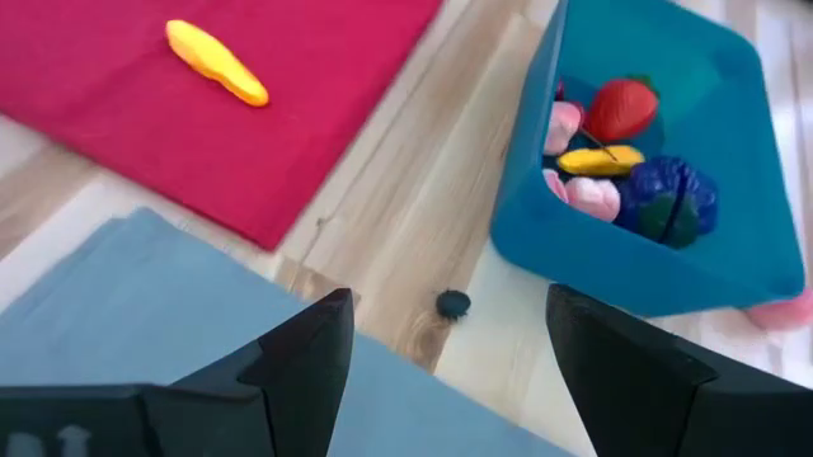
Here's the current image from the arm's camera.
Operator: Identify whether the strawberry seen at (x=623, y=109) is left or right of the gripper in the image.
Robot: right
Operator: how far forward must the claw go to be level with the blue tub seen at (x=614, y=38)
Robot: about 20.4 centimetres
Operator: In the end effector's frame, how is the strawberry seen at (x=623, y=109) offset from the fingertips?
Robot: 12.2 centimetres right, 4.0 centimetres up and 17.1 centimetres forward
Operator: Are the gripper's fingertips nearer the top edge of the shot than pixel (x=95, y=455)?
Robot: yes
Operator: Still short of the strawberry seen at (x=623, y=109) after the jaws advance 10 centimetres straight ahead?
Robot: yes
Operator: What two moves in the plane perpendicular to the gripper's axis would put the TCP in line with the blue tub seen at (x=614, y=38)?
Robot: 12.5 centimetres right and 8.4 centimetres up
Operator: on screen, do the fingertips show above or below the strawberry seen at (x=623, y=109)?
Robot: below
